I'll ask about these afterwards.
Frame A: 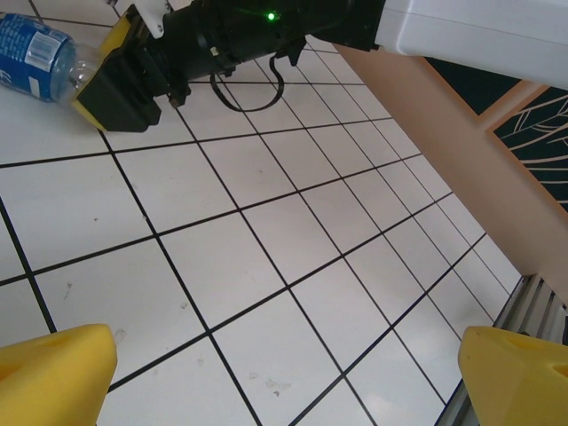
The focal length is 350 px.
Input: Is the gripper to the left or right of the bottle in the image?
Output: right
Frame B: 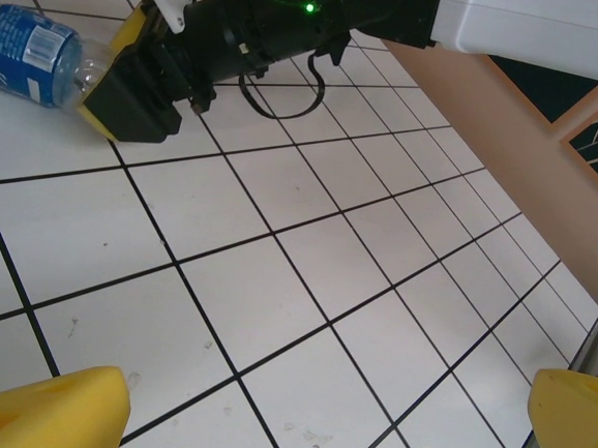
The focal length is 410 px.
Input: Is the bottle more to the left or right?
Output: left
